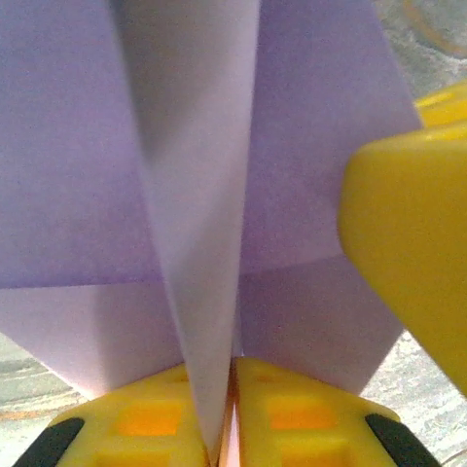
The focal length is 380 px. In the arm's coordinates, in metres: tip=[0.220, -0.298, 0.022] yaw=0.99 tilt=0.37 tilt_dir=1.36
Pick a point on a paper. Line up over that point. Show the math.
Paper: pixel (113, 161)
Spot straight below the gripper: (210, 356)
Offset right in the image ≈ -0.022 m
Offset up in the image ≈ 0.054 m
Image right, in the arm's axes = (cos(yaw), sin(yaw)) = (cos(0.99), sin(0.99)) = (0.549, 0.836)
Image up, in the arm's axes = (-sin(yaw), cos(yaw)) = (-0.836, 0.549)
Move = offset right × image right + offset up × image up = -0.022 × (0.549, 0.836) + 0.054 × (-0.836, 0.549) = (-0.057, 0.011) m
New position = tip + move = (0.220, -0.298) + (-0.057, 0.011) = (0.163, -0.287) m
Length of the move = √((-0.057)² + 0.011²) = 0.058 m
Lined up before the move (within 0.02 m)? 0.058 ≥ 0.02, so no
